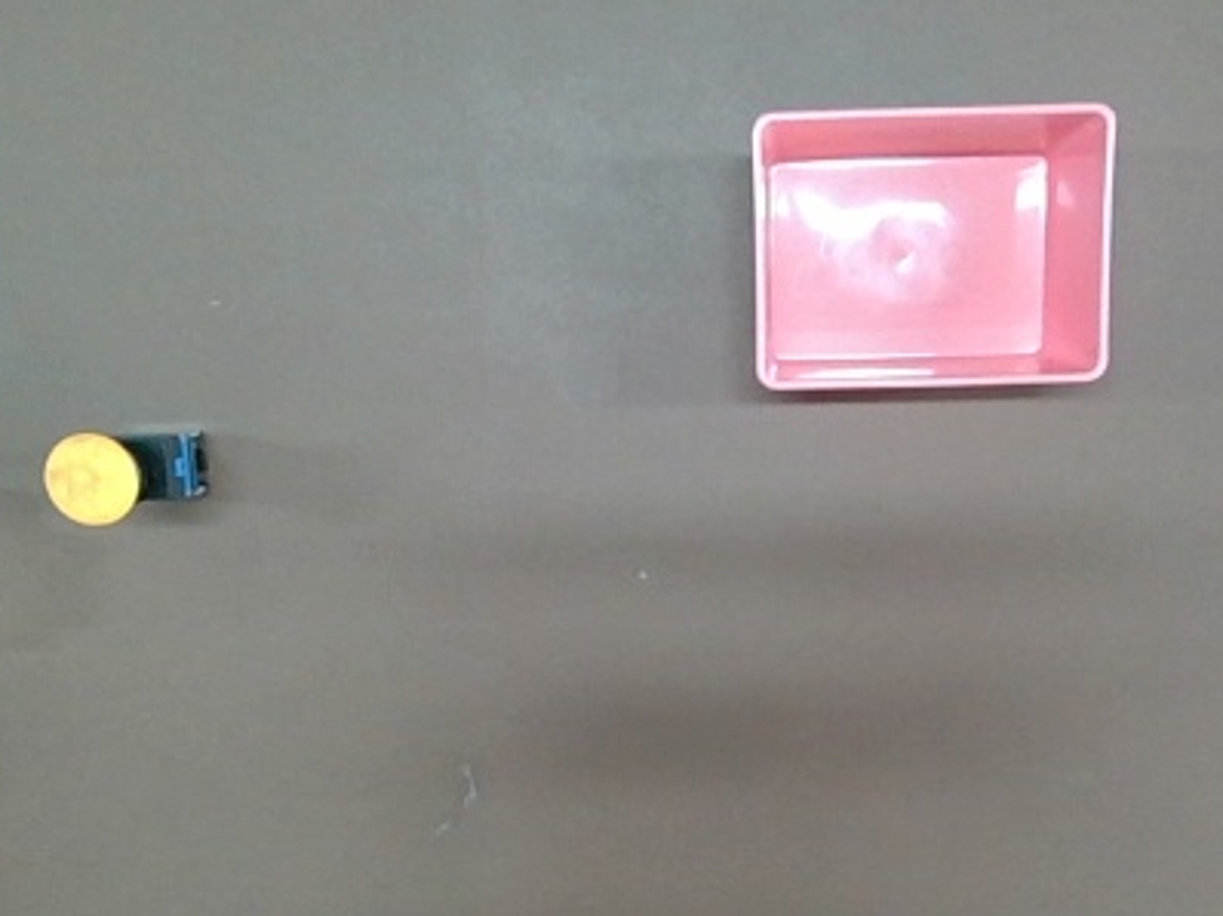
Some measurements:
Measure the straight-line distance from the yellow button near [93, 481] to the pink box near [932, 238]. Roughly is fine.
38 centimeters
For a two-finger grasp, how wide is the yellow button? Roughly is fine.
4 centimeters
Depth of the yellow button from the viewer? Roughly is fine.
50 centimeters
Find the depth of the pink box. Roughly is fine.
54 centimeters
